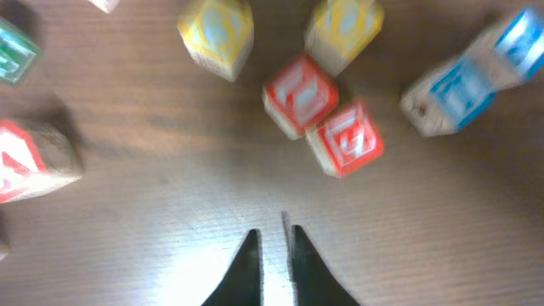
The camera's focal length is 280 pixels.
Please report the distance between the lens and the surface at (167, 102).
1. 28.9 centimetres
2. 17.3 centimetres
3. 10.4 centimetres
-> 2. 17.3 centimetres
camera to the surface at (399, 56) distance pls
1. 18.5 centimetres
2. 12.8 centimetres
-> 1. 18.5 centimetres
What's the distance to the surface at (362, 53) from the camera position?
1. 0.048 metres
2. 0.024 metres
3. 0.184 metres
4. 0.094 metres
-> 3. 0.184 metres
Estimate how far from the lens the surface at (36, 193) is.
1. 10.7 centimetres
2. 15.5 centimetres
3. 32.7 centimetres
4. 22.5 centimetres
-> 2. 15.5 centimetres
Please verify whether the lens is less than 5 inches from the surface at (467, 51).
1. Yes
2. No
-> 2. No
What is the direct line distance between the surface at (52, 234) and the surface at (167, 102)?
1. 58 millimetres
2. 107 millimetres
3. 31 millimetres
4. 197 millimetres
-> 2. 107 millimetres
